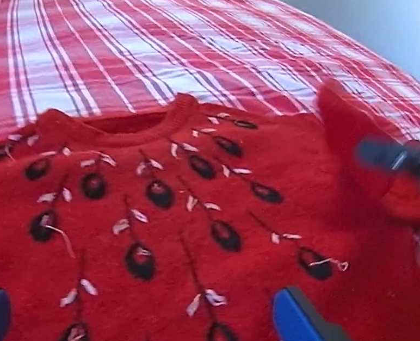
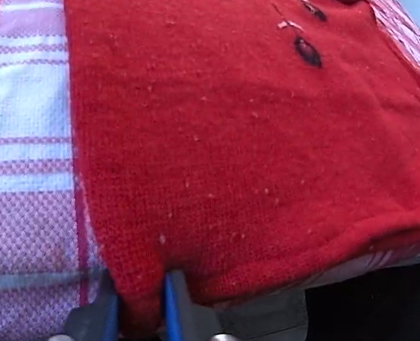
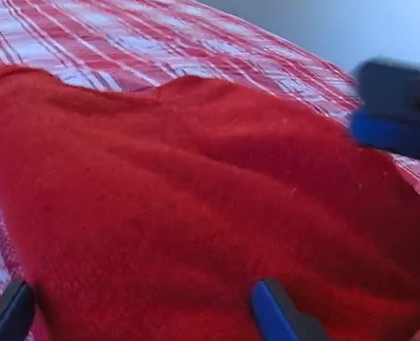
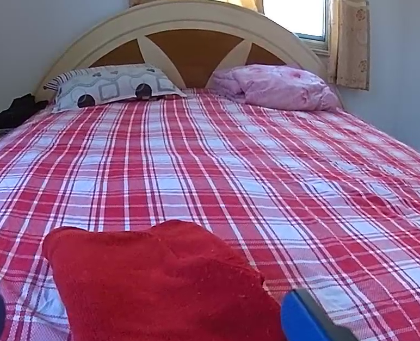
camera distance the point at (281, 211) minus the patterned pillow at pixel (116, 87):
-83 centimetres
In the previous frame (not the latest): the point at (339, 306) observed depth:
12 centimetres
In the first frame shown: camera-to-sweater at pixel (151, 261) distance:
21 centimetres
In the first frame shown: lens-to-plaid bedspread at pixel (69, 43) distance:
50 centimetres
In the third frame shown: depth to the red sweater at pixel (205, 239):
12 centimetres
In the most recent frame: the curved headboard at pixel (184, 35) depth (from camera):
181 centimetres
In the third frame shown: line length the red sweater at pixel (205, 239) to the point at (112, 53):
37 centimetres
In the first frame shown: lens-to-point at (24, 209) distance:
22 centimetres
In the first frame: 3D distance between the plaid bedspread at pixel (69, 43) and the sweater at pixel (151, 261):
44 centimetres
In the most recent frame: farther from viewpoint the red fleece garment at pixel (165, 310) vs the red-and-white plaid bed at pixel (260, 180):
The red-and-white plaid bed
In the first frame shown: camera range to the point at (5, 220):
21 centimetres
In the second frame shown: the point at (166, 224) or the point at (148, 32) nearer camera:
The point at (166, 224)
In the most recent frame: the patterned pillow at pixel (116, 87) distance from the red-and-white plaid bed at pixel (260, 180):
97 centimetres
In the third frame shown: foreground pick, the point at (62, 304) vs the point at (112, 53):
The point at (62, 304)
